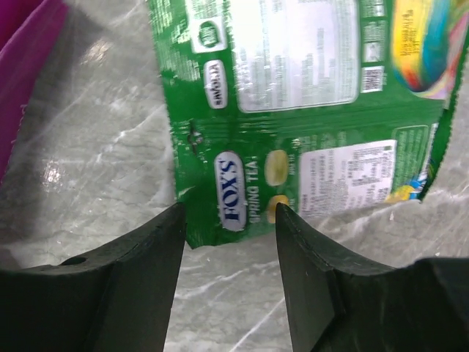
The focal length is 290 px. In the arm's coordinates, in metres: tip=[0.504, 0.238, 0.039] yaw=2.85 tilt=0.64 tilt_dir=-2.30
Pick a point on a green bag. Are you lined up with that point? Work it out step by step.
Green bag: at (308, 105)
Where the gripper would land, going straight down: (229, 208)
Offset right in the image ≈ 0.039 m
Offset up in the image ≈ 0.052 m
Image right, in the arm's axes = (cos(yaw), sin(yaw)) = (cos(2.85), sin(2.85)) = (-0.958, 0.287)
Image up, in the arm's axes = (-sin(yaw), cos(yaw)) = (-0.287, -0.958)
Move = offset right * image right + offset up * image up = 0.039 * (-0.958, 0.287) + 0.052 * (-0.287, -0.958) = (-0.052, -0.039) m
Goal = tip + move = (0.504, 0.238) + (-0.052, -0.039) = (0.452, 0.199) m
Distance to move = sqrt((-0.052)^2 + (-0.039)^2) = 0.065 m
Lined up (within 0.02 m)? 0.065 >= 0.02, so no
